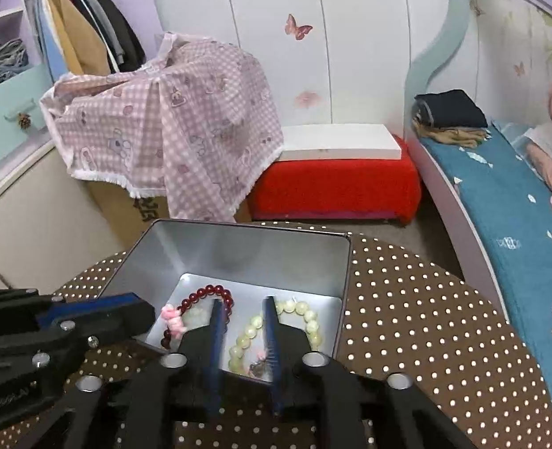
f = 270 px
Is the spot at [205, 127] or the brown white-dotted cloth @ [445, 326] the nearer one?
The nearer to the camera, of the spot at [205, 127] and the brown white-dotted cloth @ [445, 326], is the brown white-dotted cloth @ [445, 326].
Please compare the spot at [338, 210] and the shallow rectangular silver tin box @ [246, 250] and say which is nearer to the camera.
Of the spot at [338, 210] and the shallow rectangular silver tin box @ [246, 250], the lower depth value goes to the shallow rectangular silver tin box @ [246, 250].
What's the depth to the spot at [234, 245]? Use centimetres.
The spot at [234, 245] is at a depth of 18.8 centimetres.
Is the spot at [198, 269] in front of the spot at [325, 173], as seen from the camera? (Y/N)
Y
